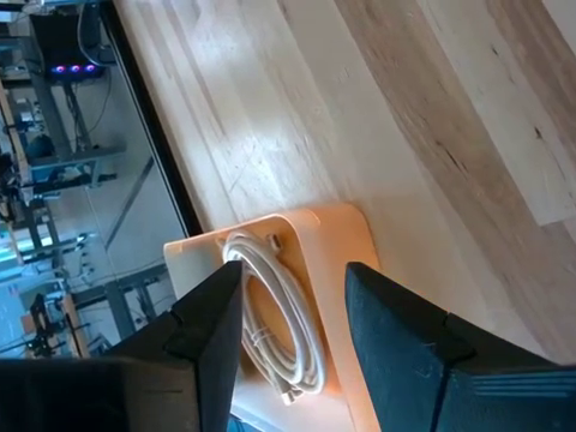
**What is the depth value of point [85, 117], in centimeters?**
330.3 centimeters

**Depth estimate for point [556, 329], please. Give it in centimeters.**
20.0 centimeters

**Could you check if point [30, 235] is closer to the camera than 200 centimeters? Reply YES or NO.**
NO

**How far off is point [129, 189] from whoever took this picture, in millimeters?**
3231 millimeters

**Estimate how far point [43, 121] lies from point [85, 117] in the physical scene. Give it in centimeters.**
36.0 centimeters

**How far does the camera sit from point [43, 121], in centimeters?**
303.0 centimeters

